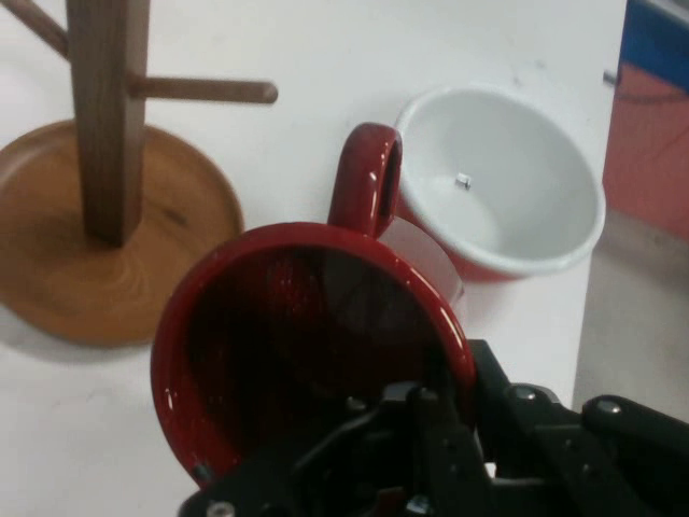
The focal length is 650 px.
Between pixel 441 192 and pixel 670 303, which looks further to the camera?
pixel 670 303

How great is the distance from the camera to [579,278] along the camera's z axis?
0.496 metres

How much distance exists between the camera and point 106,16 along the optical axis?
237 mm

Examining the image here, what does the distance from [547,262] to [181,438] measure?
28.3cm

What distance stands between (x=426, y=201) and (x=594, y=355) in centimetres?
111.0

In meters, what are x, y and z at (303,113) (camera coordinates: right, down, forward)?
(-0.031, -0.107, 0.485)

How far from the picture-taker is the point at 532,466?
0.386 feet

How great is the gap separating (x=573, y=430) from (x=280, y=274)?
0.115 metres

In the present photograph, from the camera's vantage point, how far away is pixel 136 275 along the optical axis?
379 millimetres

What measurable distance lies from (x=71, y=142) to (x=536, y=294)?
12.97 inches

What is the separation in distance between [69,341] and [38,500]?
0.267 ft

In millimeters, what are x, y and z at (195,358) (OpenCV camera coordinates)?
(-44, 29, 190)

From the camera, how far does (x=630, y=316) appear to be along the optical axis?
152.3 cm

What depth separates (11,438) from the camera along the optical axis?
0.326 metres

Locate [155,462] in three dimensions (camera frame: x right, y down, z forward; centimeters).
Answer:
(-9.9, 10.7, 34.1)

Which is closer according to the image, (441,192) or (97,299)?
(97,299)

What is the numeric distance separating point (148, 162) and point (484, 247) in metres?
0.240

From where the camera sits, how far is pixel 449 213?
1.574 feet

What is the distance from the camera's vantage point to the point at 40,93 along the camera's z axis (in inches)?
16.60

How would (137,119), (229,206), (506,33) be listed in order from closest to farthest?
(137,119) < (229,206) < (506,33)

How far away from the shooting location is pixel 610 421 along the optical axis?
0.432 feet

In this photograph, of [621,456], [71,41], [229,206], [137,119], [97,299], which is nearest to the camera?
[621,456]

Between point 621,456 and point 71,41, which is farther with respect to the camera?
point 71,41
